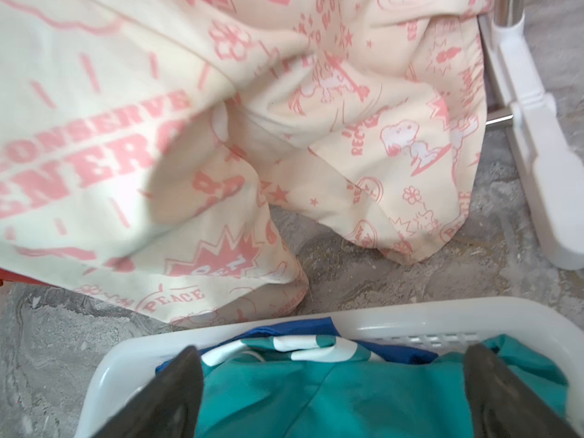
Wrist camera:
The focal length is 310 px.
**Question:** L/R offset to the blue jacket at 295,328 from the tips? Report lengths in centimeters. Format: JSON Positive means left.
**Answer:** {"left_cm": 2.5}

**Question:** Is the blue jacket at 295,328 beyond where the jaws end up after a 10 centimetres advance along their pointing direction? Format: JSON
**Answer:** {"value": false}

